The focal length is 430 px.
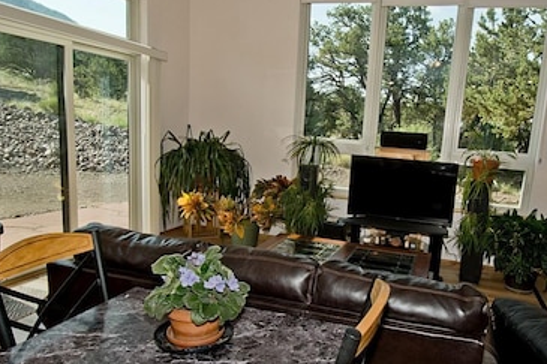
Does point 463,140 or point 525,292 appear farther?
point 463,140

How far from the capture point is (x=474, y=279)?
3.82m

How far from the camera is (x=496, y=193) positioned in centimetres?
425

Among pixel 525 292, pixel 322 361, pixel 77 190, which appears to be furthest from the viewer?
pixel 77 190

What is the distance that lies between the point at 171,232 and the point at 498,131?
3.78m

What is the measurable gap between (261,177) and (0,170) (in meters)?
2.45

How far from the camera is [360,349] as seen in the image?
0.92 metres

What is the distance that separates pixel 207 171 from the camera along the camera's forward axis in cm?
472

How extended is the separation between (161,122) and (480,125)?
11.3 ft

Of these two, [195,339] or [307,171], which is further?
[307,171]

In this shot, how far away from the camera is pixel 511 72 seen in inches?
160

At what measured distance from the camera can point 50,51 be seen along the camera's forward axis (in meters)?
3.87

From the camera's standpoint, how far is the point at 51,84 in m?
3.92

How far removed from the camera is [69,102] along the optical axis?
4018 mm

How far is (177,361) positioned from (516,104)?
4.18 m

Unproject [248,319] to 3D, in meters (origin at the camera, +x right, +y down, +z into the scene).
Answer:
(-0.08, 0.46, 1.44)

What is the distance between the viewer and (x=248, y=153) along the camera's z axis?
5.19m

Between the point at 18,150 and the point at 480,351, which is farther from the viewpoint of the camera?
the point at 18,150

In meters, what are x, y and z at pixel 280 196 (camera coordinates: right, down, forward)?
(0.09, 0.14, 4.01)

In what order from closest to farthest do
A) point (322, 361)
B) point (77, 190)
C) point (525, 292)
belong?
point (322, 361), point (525, 292), point (77, 190)

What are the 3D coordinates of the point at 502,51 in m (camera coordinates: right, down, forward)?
(2.33, -1.32, 4.06)

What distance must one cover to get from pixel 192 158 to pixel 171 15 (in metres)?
1.61

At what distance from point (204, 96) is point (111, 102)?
3.71ft
